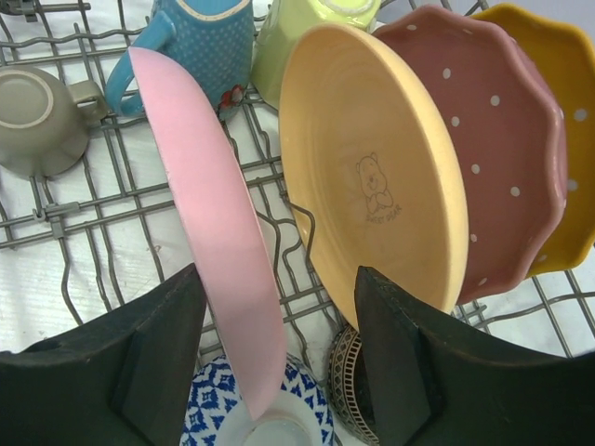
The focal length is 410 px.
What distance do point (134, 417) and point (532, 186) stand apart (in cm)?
21.5

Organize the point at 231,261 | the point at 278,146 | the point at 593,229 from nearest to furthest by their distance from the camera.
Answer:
the point at 231,261 → the point at 593,229 → the point at 278,146

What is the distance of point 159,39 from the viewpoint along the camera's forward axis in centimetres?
25.3

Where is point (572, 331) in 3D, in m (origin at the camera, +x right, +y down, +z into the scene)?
(0.277, 0.109, 0.409)

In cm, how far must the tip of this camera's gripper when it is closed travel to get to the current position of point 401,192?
11.1

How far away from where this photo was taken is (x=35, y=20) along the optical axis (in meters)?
0.319

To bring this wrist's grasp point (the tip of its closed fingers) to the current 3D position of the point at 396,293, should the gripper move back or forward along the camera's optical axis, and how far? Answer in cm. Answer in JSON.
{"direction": "back", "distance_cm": 3.7}

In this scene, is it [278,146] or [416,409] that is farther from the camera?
[278,146]

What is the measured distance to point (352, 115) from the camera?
25.0 centimetres

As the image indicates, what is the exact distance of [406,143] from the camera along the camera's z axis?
0.213m

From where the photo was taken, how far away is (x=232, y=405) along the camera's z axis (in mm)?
245

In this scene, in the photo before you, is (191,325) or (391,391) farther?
(191,325)

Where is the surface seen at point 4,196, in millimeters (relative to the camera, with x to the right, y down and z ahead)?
(-212, -19, 284)

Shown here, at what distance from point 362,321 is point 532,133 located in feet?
0.476

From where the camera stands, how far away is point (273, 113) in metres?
0.369

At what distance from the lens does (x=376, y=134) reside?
23.6cm

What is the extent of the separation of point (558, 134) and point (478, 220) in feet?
0.249

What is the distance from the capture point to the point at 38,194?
287 mm

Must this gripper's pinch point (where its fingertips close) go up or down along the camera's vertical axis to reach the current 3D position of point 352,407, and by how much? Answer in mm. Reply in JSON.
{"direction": "down", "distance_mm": 112}

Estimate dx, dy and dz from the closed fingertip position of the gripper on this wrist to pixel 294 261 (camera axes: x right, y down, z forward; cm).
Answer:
(0.4, 1.4, 19.1)

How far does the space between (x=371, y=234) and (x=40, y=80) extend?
0.238 meters

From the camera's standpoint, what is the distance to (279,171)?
14.02 inches

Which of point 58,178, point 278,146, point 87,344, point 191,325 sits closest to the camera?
point 87,344

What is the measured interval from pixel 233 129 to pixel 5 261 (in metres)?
0.201

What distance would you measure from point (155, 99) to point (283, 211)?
0.691 feet

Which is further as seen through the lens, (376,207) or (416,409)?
(376,207)

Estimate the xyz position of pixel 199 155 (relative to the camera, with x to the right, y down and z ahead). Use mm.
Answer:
(-35, -24, 142)
